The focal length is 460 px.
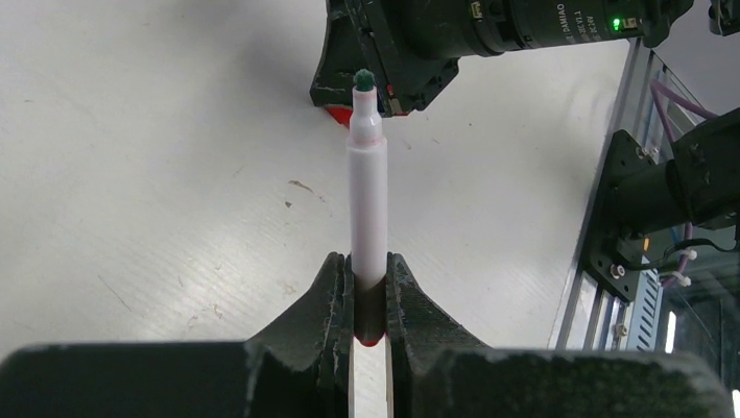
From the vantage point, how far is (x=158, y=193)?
0.811 ft

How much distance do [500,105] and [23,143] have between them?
1.167 ft

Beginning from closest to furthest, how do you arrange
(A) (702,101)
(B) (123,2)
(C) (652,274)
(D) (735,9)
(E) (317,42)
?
(D) (735,9) → (B) (123,2) → (E) (317,42) → (C) (652,274) → (A) (702,101)

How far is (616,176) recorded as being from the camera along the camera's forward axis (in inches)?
18.38

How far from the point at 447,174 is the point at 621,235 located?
209 millimetres

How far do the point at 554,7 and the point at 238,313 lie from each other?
212 millimetres

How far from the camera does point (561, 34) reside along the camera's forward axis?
0.604ft

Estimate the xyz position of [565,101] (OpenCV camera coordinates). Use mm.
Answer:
(206, -114, 474)

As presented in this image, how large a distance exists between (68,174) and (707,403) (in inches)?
10.46

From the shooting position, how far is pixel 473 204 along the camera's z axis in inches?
14.27

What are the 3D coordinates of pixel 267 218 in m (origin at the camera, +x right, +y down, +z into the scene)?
(-0.061, 0.006, 0.274)

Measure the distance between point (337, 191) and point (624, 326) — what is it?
0.304 meters

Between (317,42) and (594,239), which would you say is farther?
(594,239)

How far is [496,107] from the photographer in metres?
0.413

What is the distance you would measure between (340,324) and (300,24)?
292mm

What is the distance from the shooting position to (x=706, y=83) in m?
0.626

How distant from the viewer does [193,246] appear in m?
0.248

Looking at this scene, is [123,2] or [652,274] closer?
[123,2]

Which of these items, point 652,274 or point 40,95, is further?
point 652,274

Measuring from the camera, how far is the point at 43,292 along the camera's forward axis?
0.209m

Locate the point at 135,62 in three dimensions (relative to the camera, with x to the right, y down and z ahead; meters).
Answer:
(-0.136, -0.085, 0.262)

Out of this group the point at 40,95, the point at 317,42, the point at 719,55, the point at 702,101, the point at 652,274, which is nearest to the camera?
the point at 40,95

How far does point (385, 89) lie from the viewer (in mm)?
245
